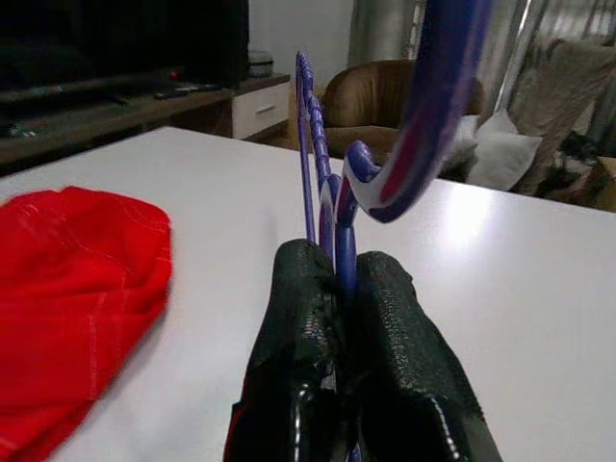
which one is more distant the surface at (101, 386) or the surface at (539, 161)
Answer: The surface at (539, 161) is further.
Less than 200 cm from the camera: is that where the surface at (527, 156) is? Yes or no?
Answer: yes
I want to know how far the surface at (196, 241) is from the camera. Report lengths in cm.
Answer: Maybe 38.5 cm.
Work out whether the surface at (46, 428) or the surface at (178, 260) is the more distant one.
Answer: The surface at (178, 260) lies farther out.
